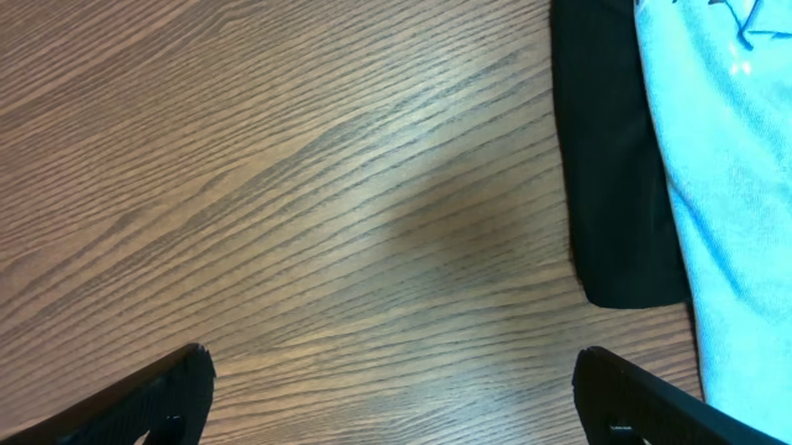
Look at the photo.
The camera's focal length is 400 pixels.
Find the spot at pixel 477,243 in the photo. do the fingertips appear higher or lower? lower
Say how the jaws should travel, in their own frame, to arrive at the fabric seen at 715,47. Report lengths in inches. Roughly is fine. 6 right, 3 up and 6 forward
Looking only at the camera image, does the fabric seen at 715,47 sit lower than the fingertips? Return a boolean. false
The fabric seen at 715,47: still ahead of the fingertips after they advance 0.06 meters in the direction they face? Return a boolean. true
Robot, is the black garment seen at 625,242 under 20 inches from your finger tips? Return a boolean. true
